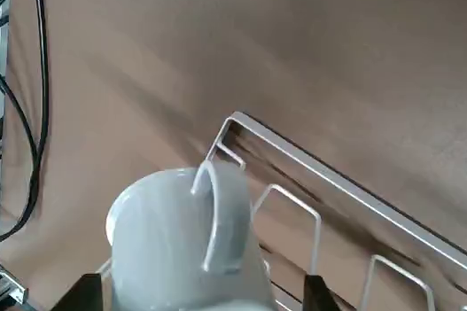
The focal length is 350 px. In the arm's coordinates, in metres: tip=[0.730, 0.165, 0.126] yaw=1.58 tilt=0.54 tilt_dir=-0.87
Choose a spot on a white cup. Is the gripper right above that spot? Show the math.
White cup: pixel (190, 275)
Going straight down, the gripper lands at: (204, 280)
Gap right in the picture ~ 0.011 m (measured parallel to the ground, though from here the point appears left of the landing spot)
Gap up in the picture ~ 0.032 m
Picture right, in the arm's axes = (cos(yaw), sin(yaw)) = (cos(1.58), sin(1.58)) = (-0.009, 1.000)
Picture up, in the arm's axes = (-sin(yaw), cos(yaw)) = (-1.000, -0.009)
Move = gap right * picture right + gap up * picture up = 0.011 * (-0.009, 1.000) + 0.032 * (-1.000, -0.009) = (-0.032, 0.011) m
New position = tip + move = (0.730, 0.165) + (-0.032, 0.011) = (0.698, 0.176) m
Distance to move = sqrt((-0.032)**2 + 0.011**2) = 0.034 m
Lined up (within 0.02 m)? 0.034 >= 0.02, so no
